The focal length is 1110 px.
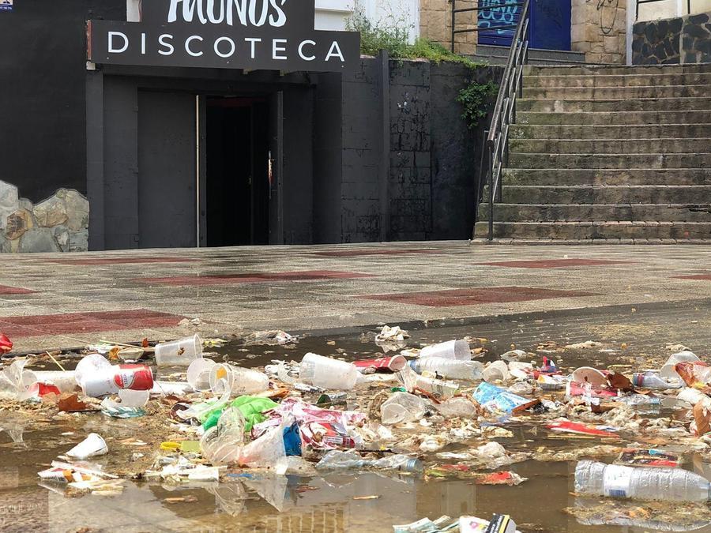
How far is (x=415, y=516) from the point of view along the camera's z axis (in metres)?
2.46

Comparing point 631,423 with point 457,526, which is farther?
point 631,423

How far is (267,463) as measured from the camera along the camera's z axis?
9.48ft

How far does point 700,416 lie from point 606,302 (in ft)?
12.5

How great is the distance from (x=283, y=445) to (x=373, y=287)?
17.5 feet

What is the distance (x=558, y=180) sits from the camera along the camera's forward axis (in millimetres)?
16011

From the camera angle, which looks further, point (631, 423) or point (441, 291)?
point (441, 291)

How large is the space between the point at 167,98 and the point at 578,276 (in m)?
8.87

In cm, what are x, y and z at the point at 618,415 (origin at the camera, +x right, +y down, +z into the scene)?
(85, 48, 361)

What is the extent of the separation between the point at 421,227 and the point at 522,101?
8.17 feet

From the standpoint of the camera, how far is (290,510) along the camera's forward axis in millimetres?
2503

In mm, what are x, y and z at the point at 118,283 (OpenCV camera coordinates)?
(-1863, 130, 8634)

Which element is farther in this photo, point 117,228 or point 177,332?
point 117,228

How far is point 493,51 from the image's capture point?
19050 mm

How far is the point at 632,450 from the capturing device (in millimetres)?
3103

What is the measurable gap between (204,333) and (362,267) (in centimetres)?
487

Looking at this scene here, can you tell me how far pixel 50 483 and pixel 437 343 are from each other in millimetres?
2893

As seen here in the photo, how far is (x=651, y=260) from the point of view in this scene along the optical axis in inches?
442

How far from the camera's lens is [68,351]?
4.98 m

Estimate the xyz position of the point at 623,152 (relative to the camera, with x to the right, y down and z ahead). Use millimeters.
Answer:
(3939, -1684, 16394)

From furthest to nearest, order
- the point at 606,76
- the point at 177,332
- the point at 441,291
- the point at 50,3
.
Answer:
the point at 606,76 > the point at 50,3 > the point at 441,291 > the point at 177,332

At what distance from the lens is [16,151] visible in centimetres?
1480

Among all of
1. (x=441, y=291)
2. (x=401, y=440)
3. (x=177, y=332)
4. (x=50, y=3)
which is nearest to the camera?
(x=401, y=440)
